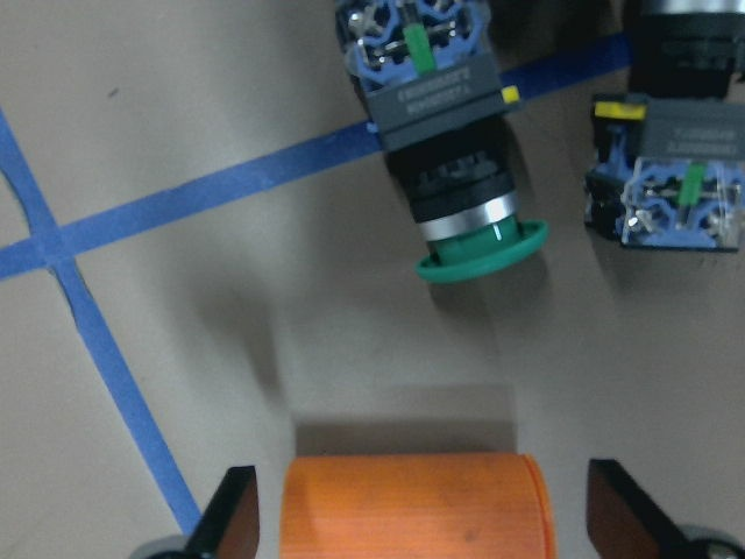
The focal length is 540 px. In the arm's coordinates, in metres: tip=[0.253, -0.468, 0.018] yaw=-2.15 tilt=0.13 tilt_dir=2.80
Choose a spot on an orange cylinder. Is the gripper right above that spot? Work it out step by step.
Orange cylinder: at (438, 506)
Where the gripper would land: (413, 453)
Gap right in the image ~ 0.006 m
Gap up in the image ~ -0.009 m
Image right, in the arm's axes = (cos(yaw), sin(yaw)) = (cos(-2.15), sin(-2.15)) = (-0.547, -0.837)
Image up, in the arm's axes = (-sin(yaw), cos(yaw)) = (0.837, -0.547)
Move = gap right * image right + gap up * image up = 0.006 * (-0.547, -0.837) + (-0.009) * (0.837, -0.547) = (-0.011, 0.000) m
Target = tip + move = (0.253, -0.468) + (-0.011, 0.000) = (0.242, -0.468) m
Distance to move = sqrt((-0.011)**2 + 0.000**2) = 0.011 m
Lined up (within 0.02 m)? 0.011 < 0.02, so yes
